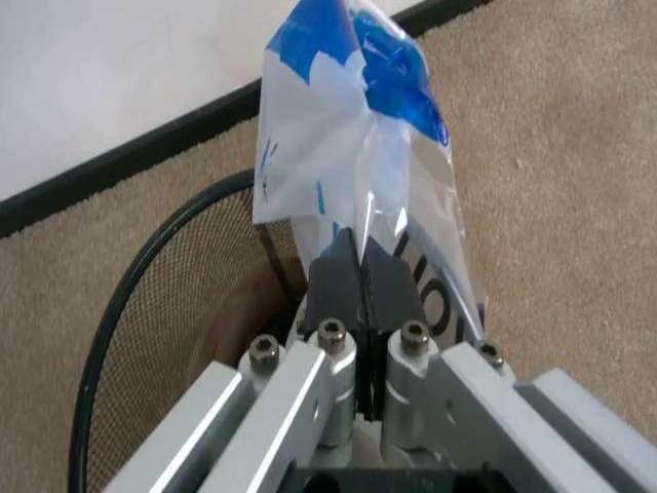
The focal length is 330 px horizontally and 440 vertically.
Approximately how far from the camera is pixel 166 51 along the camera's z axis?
382 mm

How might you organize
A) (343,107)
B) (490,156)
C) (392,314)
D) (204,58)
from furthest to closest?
(490,156) → (204,58) → (343,107) → (392,314)

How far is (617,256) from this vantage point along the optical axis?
0.464 metres

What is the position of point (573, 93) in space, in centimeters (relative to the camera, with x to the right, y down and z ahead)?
(39.5, -18.4, 52.2)

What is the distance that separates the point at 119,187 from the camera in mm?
495

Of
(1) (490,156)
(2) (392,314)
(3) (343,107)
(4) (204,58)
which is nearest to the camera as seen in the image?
(2) (392,314)

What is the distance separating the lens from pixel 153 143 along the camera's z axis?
1.533 ft

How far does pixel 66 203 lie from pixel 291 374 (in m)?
0.550

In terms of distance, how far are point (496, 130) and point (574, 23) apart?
0.699 ft

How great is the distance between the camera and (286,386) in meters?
0.072

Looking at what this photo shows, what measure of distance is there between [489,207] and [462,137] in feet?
0.304

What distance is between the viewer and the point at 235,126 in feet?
1.682

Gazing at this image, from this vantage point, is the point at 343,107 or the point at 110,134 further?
the point at 110,134

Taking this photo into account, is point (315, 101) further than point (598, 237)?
No

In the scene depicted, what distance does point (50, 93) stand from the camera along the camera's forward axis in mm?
359

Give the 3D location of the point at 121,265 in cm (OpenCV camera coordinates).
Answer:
(-28.8, 1.7, 47.3)

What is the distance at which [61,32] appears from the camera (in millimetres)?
318

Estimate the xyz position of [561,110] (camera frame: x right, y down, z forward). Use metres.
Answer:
(0.371, -0.163, 0.517)

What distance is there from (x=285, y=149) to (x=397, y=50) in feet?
0.267

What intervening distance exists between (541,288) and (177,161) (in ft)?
1.780

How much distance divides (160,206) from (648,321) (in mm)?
688

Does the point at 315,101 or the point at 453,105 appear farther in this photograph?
the point at 453,105

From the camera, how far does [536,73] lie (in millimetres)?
532
